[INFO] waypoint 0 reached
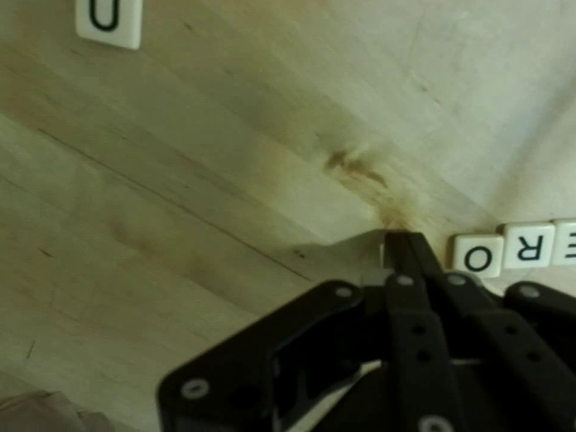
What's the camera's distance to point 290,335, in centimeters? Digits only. 10.1
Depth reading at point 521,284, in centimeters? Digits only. 11.8
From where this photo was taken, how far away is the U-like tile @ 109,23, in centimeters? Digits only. 14.2
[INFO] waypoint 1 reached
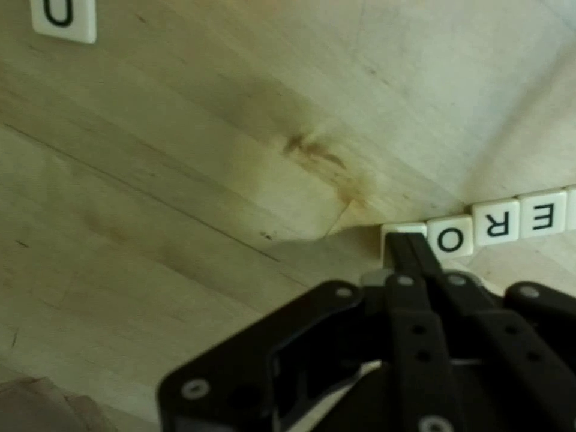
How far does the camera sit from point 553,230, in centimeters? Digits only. 17.4
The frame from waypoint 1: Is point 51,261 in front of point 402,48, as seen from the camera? No
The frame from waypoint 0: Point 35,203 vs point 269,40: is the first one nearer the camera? No
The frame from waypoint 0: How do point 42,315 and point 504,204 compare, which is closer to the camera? point 504,204
